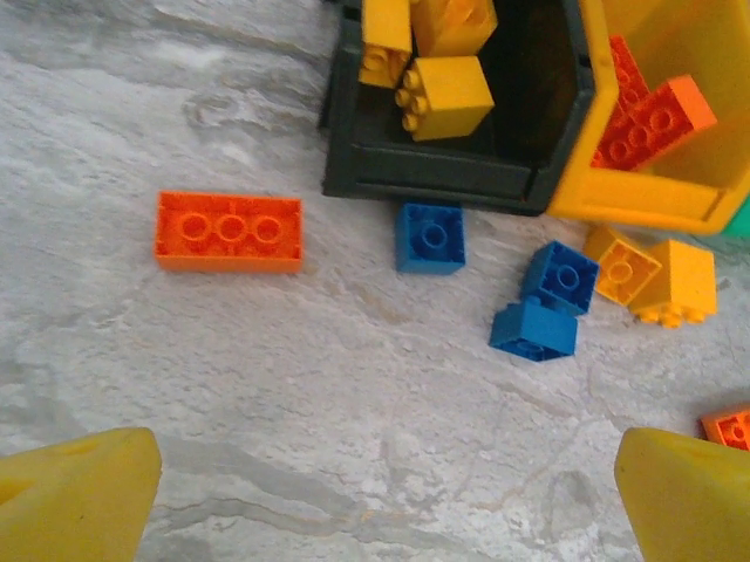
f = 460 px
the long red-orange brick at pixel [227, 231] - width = 35 mm
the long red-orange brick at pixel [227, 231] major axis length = 63 mm
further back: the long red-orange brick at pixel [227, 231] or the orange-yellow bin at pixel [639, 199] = the orange-yellow bin
